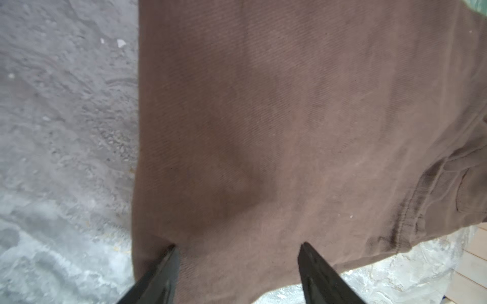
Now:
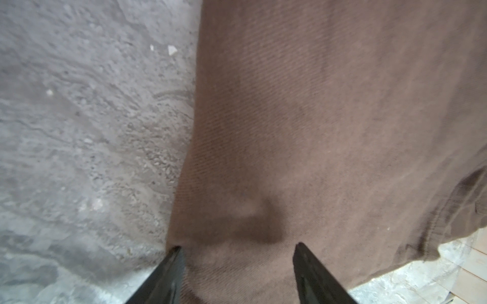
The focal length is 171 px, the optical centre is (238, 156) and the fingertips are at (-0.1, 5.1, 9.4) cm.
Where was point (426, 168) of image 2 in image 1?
[381, 157]
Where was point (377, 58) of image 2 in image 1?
[301, 47]
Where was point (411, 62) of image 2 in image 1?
[338, 53]
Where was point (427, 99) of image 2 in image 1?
[366, 89]
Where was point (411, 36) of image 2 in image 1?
[331, 29]
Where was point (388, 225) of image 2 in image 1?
[351, 213]
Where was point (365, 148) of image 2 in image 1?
[312, 135]
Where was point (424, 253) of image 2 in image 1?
[396, 245]
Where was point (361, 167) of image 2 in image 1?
[311, 153]
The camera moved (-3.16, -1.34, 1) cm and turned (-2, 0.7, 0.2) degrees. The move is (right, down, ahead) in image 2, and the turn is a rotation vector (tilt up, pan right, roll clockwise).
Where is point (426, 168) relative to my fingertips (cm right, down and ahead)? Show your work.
In image 1: (381, 157)
Lens distortion: small
Corrected for the turn = (381, 157) rotated by (2, -0.7, -0.2) degrees = (378, 151)
Parallax in x = 378 − 426 = -48 px
Pixels from centre = 378 − 238 = 140 px
Depth = (focal length × move right − pixels from centre × move ahead) ÷ parallax = (171 × (-3.16) − 140 × 1) ÷ (-48) = (-540.36 − 140) ÷ (-48) = -680.36 ÷ (-48) = 14.2 cm
Right of the camera = (x − centre x) × depth ÷ focal length = (426 − 238) × 14.2 ÷ 171 = 15.6 cm
Down from the camera = (y − centre y) × depth ÷ focal length = (168 − 156) × 14.2 ÷ 171 = 1.0 cm
Offset = (right, down, depth) − fingertips = (15.6, 1.0, 14.2) − (-0.1, 5.1, 9.4) = (15.7, -4.1, 4.8) cm
Between the fingers? no
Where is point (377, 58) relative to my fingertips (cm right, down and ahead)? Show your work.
In image 1: (301, 47)
Lens distortion: small
Corrected for the turn = (301, 47) rotated by (2, -0.7, -0.2) degrees = (300, 39)
Parallax in x = 300 − 377 = -77 px
Pixels from centre = 300 − 238 = 62 px
Depth = (focal length × move right − pixels from centre × move ahead) ÷ parallax = (171 × (-3.16) − 62 × 1) ÷ (-77) = (-540.36 − 62) ÷ (-77) = -602.36 ÷ (-77) = 7.8 cm
Right of the camera ≈ 6.4 cm
Down from the camera ≈ -4.2 cm
Offset = (right, down, depth) − fingertips = (6.4, -4.2, 7.8) − (-0.1, 5.1, 9.4) = (6.5, -9.3, -1.6) cm
Between the fingers? no
